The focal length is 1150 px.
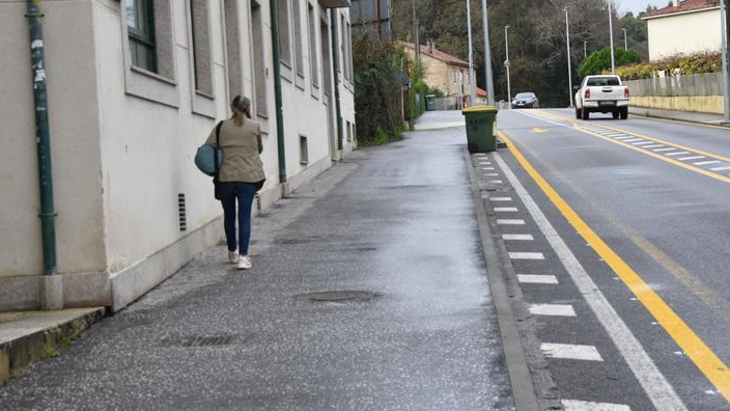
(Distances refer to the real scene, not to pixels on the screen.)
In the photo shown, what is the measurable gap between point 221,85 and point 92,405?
8.87 m

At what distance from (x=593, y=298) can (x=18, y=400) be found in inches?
169

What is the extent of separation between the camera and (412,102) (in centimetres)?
5085

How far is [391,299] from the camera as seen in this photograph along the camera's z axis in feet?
29.3

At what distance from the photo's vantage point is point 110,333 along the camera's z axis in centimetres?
803

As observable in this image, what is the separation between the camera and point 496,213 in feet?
48.7

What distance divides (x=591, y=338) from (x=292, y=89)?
14975 mm

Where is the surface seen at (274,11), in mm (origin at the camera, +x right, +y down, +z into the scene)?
(-1483, -3163, 18738)

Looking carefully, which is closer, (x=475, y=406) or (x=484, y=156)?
(x=475, y=406)

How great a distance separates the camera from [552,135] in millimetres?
34431

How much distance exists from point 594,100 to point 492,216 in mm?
33198

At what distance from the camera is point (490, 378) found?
6179 mm

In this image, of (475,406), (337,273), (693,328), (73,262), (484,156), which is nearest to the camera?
(475,406)

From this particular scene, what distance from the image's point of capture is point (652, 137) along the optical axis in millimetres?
30958

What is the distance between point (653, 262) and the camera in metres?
10.2

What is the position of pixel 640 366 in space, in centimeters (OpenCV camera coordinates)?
(153, 90, 635)

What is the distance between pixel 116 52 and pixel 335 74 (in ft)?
69.2

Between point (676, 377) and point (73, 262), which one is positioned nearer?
point (676, 377)

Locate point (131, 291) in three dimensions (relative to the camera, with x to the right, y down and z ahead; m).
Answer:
(-1.87, 0.68, 9.23)

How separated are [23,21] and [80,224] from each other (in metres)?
1.56

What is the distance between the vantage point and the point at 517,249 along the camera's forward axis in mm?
11404

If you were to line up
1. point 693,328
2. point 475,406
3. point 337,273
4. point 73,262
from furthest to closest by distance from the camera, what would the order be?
point 337,273
point 73,262
point 693,328
point 475,406

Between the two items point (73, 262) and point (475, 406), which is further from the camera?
point (73, 262)
